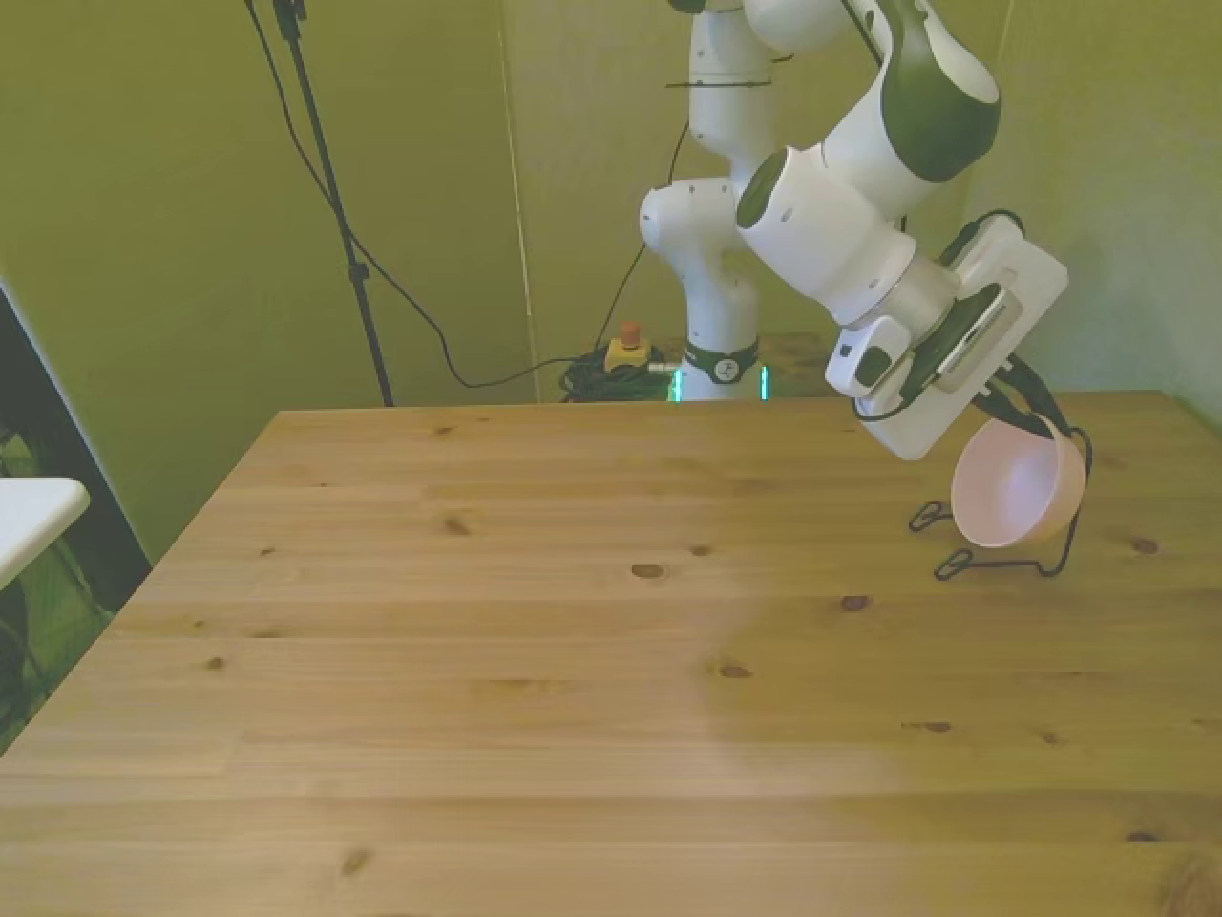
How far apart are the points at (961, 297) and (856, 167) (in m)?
0.134
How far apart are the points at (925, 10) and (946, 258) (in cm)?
19.1
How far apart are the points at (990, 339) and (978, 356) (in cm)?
1.6
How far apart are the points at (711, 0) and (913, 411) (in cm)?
54.2
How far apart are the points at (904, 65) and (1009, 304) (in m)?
0.203
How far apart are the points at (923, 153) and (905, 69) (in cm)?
6.0
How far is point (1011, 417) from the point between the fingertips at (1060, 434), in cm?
5.6
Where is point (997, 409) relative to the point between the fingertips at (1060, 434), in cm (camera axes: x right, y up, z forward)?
-6.4, 2.0, -1.7
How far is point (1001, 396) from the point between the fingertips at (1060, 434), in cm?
7.2
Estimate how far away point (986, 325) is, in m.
0.614
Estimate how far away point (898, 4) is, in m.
0.584
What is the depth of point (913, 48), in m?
0.556
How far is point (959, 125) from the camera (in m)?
0.545
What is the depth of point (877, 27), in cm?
59.7
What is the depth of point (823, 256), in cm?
57.7
